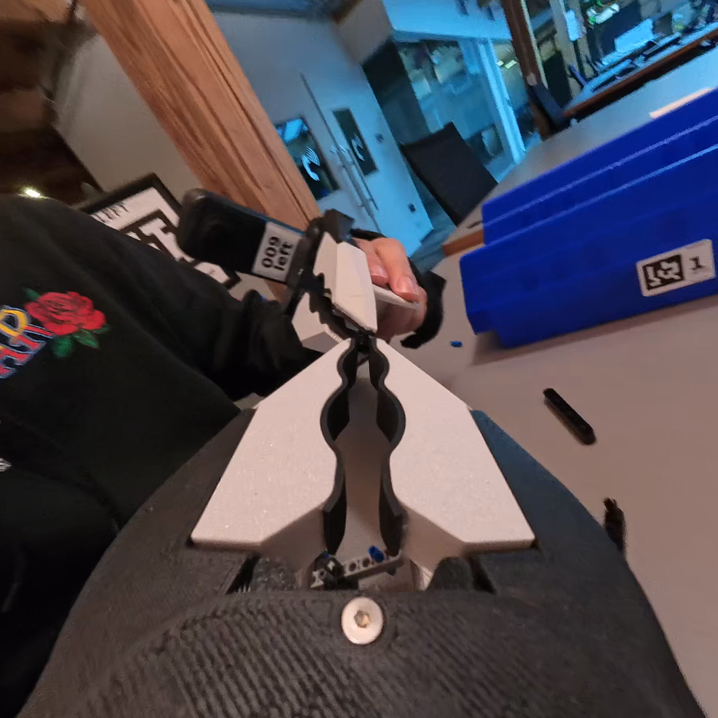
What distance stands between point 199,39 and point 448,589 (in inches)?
43.21

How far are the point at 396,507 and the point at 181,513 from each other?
0.041 m

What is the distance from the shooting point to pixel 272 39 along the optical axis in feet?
12.355

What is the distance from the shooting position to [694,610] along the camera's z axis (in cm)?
12.7

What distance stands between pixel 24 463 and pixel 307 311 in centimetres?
24.3

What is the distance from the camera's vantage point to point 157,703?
41 millimetres

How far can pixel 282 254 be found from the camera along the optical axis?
0.276 m

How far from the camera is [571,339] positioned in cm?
30.5

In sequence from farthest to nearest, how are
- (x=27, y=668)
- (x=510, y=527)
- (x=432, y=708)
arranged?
(x=27, y=668) > (x=510, y=527) > (x=432, y=708)

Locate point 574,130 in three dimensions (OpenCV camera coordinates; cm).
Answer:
(77.2, -81.6, 130.1)

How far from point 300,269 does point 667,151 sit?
39.5 cm

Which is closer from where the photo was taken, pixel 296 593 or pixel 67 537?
pixel 296 593

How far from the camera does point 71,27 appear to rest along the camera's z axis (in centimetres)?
292.3

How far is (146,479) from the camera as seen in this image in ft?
1.024

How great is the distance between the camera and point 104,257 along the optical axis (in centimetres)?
36.8

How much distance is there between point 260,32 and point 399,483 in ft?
16.209

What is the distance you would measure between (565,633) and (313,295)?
0.206 metres

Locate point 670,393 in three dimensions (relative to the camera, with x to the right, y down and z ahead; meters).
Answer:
(0.188, 0.021, 0.211)

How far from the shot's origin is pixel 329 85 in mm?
4346

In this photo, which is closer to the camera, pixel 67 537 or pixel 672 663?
pixel 672 663

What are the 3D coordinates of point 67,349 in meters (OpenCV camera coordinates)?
(-0.250, -0.007, 0.307)

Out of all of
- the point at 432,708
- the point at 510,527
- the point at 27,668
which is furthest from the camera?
the point at 27,668
